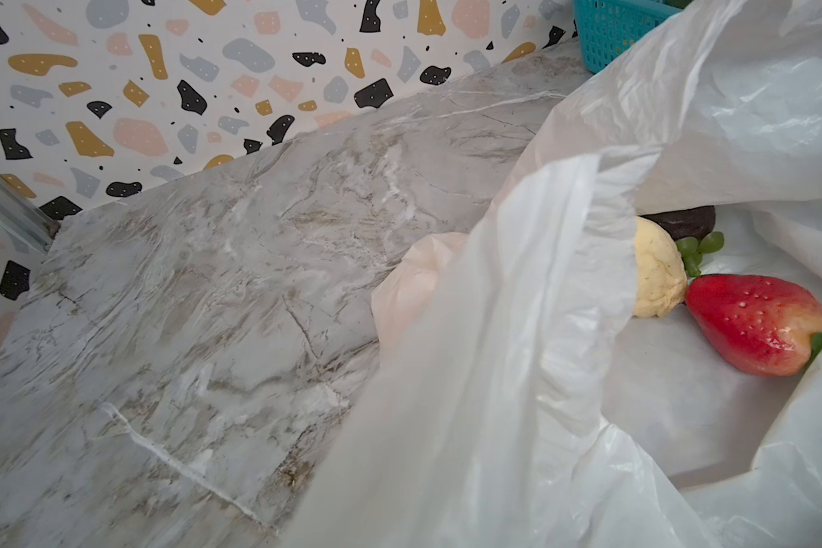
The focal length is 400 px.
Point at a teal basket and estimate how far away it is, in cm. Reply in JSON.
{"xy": [626, 6], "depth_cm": 39.8}
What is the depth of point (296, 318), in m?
0.377
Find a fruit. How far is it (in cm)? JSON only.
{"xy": [765, 323], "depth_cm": 24.4}
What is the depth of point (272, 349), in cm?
36.2
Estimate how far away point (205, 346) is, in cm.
38.0
